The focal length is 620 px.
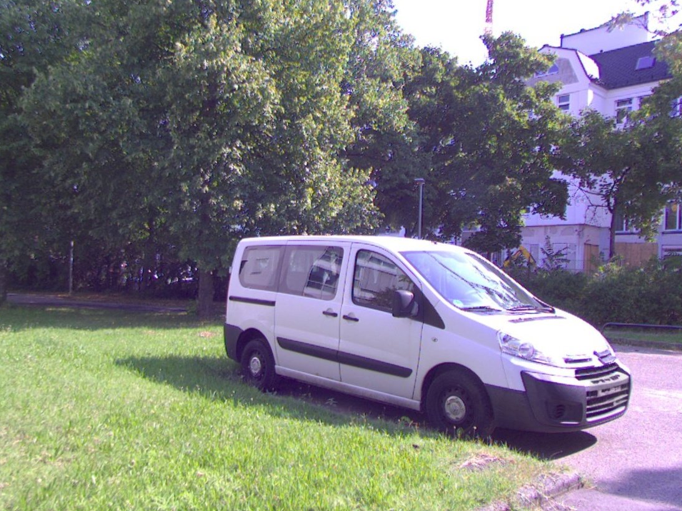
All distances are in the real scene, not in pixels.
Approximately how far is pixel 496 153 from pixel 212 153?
1483 centimetres

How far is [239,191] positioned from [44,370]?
8400 millimetres

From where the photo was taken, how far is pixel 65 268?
104ft

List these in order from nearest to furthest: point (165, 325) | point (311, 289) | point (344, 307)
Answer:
point (344, 307), point (311, 289), point (165, 325)

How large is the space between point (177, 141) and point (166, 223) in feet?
9.09

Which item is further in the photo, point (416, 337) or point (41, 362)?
point (41, 362)

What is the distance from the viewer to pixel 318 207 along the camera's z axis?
1513 centimetres

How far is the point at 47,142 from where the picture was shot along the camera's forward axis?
1753 cm

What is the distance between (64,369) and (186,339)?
4707 millimetres

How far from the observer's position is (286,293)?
7403 millimetres

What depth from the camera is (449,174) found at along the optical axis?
23.5 m

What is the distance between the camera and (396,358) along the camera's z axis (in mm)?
6135

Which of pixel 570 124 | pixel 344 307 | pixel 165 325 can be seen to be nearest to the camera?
pixel 344 307

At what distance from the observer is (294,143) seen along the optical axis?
14.6 meters

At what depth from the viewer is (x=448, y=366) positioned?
19.8ft

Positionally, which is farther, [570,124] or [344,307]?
[570,124]

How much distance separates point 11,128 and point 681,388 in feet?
56.5

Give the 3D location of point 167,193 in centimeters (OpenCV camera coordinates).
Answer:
(-393, -134, 1378)

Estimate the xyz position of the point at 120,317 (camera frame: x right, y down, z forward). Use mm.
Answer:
(-5693, 1548, 15565)

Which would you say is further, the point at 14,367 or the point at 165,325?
the point at 165,325

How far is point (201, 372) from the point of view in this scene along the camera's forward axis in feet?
24.0

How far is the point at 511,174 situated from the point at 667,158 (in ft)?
14.5

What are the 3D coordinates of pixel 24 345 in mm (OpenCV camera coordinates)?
(-4208, 1145, 7846)
